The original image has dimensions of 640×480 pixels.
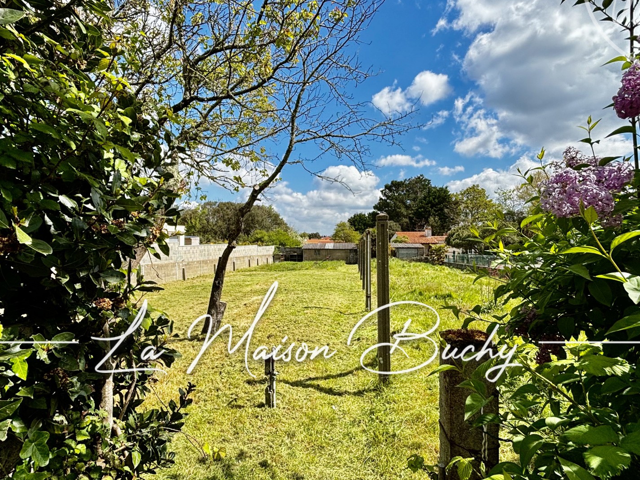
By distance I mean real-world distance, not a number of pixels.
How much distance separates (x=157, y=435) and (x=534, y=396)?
174 cm

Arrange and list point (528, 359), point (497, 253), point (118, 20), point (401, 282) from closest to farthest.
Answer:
point (528, 359) < point (497, 253) < point (118, 20) < point (401, 282)

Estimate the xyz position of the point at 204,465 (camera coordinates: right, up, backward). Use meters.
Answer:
(-0.96, -1.84, -2.77)

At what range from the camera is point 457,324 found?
469 cm

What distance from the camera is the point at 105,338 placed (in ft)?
4.28

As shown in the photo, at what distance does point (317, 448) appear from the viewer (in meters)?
3.01

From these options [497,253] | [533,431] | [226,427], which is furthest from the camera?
[226,427]

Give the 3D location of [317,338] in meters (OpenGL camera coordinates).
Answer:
(-0.06, -1.62, -5.64)

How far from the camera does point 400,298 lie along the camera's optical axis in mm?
7464

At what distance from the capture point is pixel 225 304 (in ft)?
23.9

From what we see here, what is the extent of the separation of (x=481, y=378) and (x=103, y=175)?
5.28 feet

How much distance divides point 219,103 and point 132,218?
3.15 metres

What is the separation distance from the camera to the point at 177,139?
116 inches

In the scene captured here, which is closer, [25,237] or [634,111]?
[25,237]

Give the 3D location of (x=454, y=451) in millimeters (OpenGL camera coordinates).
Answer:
(538, -850, -1406)

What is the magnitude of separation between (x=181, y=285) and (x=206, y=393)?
1116 cm

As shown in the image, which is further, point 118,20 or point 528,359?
point 118,20

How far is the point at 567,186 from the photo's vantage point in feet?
3.53

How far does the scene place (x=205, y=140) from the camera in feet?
14.0

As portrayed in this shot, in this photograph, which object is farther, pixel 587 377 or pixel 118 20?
pixel 118 20

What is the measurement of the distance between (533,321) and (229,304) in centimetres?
882

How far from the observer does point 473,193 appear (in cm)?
3438

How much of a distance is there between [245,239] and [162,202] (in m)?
36.8
